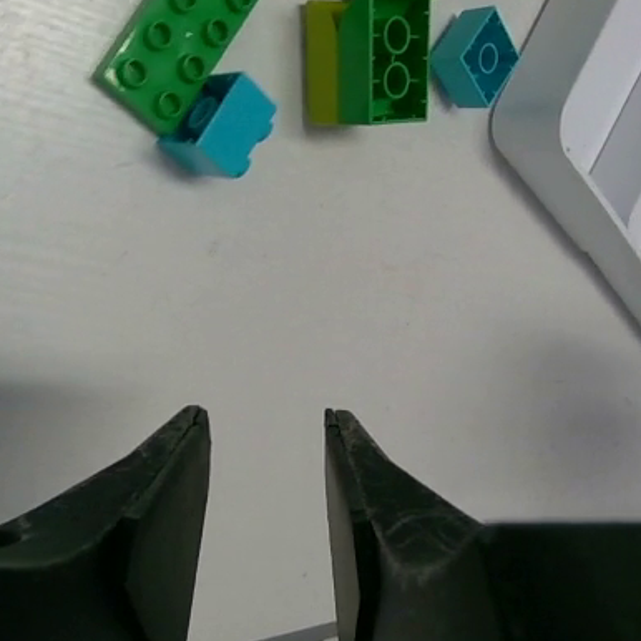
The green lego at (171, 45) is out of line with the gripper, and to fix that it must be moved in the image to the right.
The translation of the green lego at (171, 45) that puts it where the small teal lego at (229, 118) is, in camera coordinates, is 2 cm right, 3 cm down and 0 cm back.
